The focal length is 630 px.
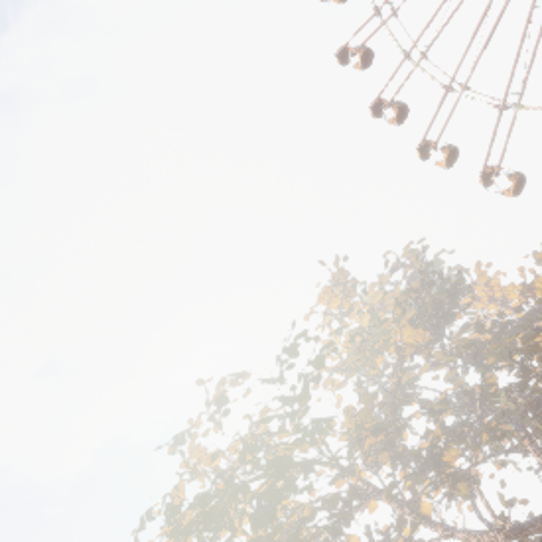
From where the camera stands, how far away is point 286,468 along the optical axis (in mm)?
33498

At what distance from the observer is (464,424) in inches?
1373

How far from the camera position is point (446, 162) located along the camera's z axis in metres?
50.5

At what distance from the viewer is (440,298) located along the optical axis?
168 feet
